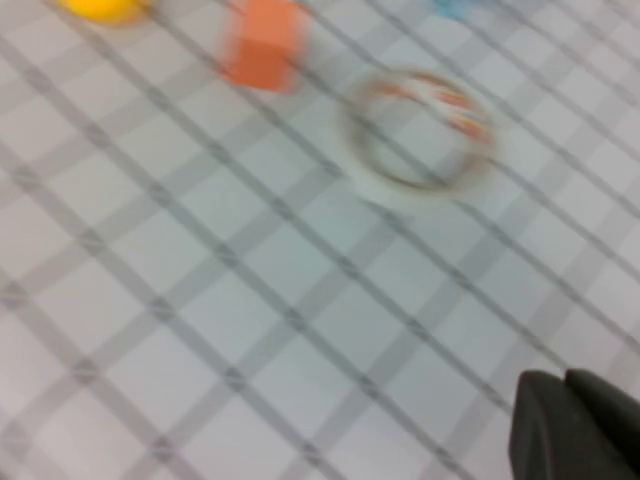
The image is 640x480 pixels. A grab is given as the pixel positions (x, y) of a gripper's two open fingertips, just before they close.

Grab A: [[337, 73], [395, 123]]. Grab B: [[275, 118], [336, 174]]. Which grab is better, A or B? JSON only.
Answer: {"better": "A", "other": "finger_hits_object"}

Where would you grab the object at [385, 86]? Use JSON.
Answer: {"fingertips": [[329, 94], [375, 122]]}

